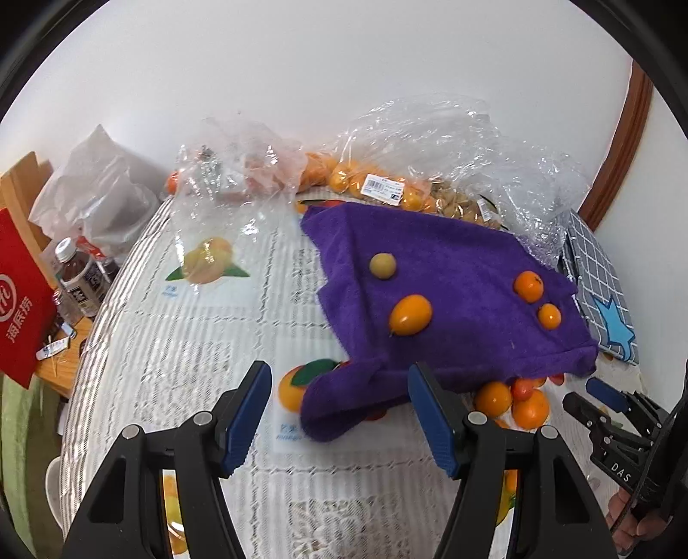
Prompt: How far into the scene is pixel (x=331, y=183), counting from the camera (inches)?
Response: ~14.5 in

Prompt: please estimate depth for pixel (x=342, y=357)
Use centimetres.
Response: ~21.1 cm

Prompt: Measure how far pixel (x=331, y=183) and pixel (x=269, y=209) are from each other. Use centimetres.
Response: ~11.7 cm

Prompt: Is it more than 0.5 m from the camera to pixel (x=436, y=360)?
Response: No

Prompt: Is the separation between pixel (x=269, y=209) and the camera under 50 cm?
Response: Yes

